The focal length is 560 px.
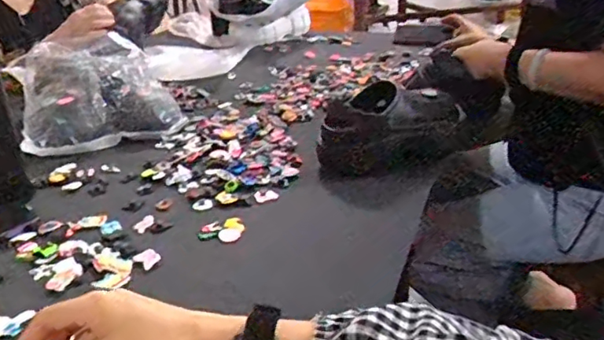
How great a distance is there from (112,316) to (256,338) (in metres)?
0.11

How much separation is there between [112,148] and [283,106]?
0.33 meters

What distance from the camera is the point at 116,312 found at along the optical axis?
40.4 cm

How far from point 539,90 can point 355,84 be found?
14.37 inches

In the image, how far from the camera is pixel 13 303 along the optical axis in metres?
0.59

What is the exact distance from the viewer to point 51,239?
0.69 metres

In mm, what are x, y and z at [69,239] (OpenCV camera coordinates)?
(-283, 85, 682)

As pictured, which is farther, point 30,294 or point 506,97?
point 506,97

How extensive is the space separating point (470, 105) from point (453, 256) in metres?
0.32

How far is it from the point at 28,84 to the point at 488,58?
2.804ft

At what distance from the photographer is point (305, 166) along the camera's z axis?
852mm

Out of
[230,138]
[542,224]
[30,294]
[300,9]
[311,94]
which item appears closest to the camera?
[30,294]

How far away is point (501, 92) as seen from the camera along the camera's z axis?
3.521 feet

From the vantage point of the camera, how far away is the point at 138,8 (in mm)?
1257

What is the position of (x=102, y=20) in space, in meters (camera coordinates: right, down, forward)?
(-0.422, -0.317, 1.184)

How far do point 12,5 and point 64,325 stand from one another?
3.987 feet

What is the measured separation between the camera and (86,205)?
785 millimetres

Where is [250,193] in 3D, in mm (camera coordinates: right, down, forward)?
(-72, 32, 776)

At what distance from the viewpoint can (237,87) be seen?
1.23 m

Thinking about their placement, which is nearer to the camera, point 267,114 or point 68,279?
point 68,279

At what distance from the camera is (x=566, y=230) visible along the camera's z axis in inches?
40.93

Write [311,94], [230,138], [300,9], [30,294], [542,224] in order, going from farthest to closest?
[300,9] → [311,94] → [542,224] → [230,138] → [30,294]

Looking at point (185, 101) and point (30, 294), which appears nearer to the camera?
point (30, 294)
